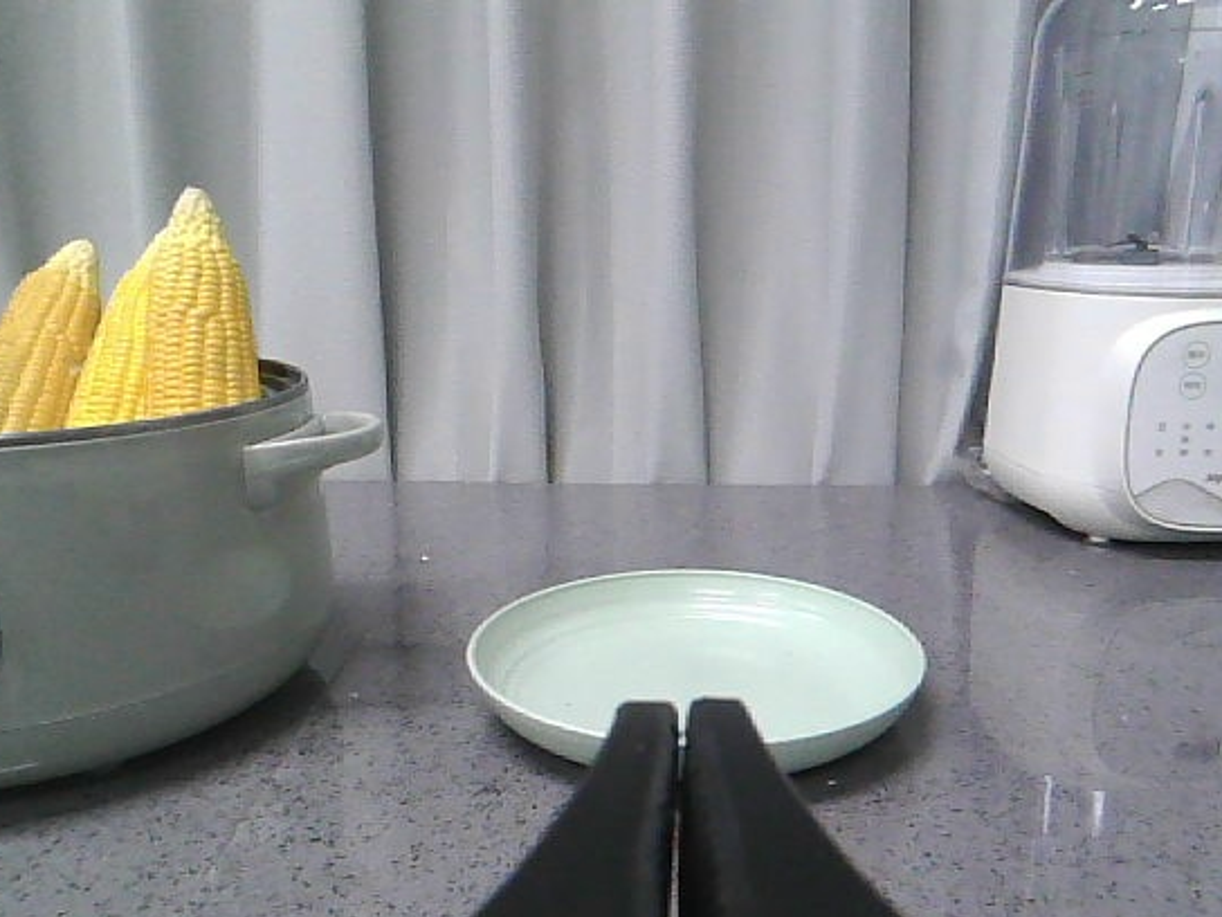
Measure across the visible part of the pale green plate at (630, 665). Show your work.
Real size ≈ 19.0 cm
Opposite edges: (467, 660), (921, 675)
Size in pixels = √((921 - 467)² + (675 - 660)²) = 454 px
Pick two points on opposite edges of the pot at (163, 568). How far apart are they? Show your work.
Real size ≈ 11.8 cm
Opposite edges: (126, 424), (205, 727)
Size in pixels = √((205 - 126)² + (727 - 424)²) = 313 px
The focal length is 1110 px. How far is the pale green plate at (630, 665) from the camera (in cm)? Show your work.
Distance = focal length × real size / size in pixels = 1110 × 19.0 / 454 = 46.5 cm
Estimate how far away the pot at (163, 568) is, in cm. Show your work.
Distance = focal length × real size / size in pixels = 1110 × 11.8 / 313 = 41.8 cm
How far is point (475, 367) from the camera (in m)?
0.873
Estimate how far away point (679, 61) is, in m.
0.799
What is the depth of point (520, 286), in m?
0.838
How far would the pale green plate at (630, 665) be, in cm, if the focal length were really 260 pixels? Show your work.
Distance = focal length × real size / size in pixels = 260 × 19.0 / 454 = 10.9 cm
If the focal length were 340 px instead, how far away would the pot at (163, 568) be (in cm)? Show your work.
Distance = focal length × real size / size in pixels = 340 × 11.8 / 313 = 12.8 cm
